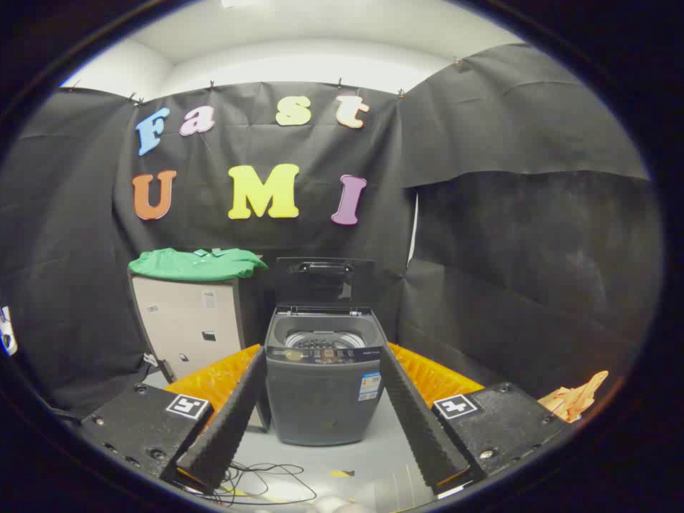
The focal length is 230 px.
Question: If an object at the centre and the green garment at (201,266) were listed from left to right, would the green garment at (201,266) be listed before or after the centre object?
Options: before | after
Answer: before

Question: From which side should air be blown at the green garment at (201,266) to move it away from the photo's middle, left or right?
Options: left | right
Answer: right

